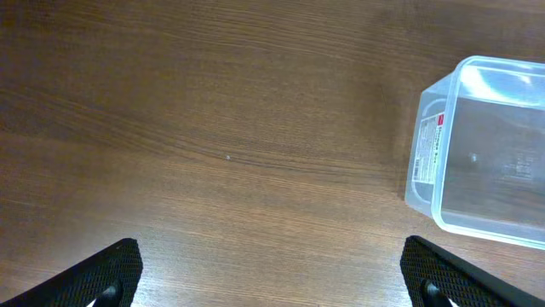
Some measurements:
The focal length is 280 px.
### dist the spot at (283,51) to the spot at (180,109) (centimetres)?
around 16.9 centimetres

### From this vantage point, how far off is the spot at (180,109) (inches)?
around 15.7 inches

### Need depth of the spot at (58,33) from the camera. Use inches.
around 16.1 inches

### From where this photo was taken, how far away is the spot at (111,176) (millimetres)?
around 398 millimetres

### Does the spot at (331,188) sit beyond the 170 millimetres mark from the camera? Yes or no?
yes

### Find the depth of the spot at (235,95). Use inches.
around 15.6 inches

